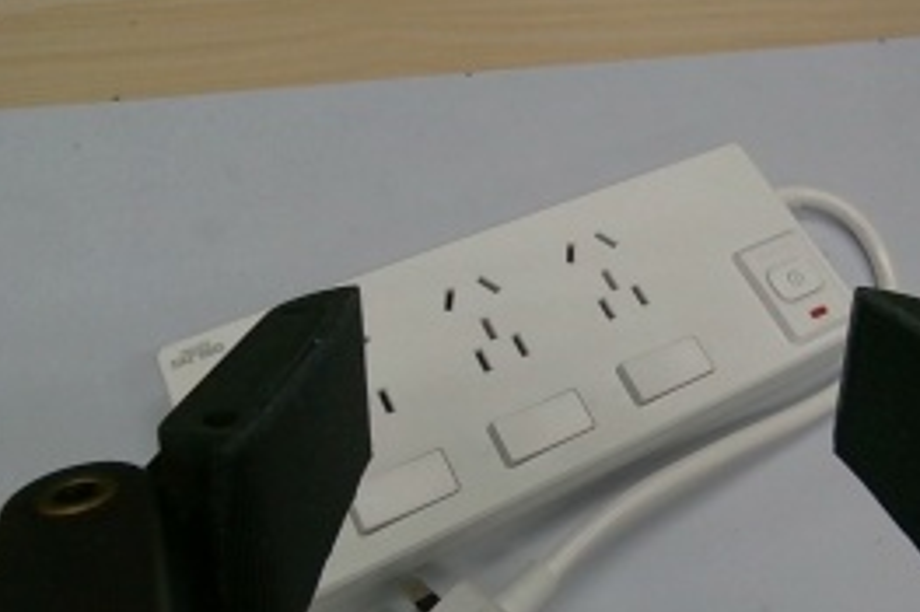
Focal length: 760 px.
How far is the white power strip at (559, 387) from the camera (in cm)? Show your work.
Physical size ≈ 8.7 cm
Endpoints: (490, 231), (598, 474)
Apparent size = √((598 - 490)² + (474 - 231)²) = 266 px
Distance from the camera = focal length · physical size / apparent size = 760 · 8.7 / 266 = 24.9 cm
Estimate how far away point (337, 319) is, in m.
0.095
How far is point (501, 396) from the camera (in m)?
0.225
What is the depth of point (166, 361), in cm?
21.7
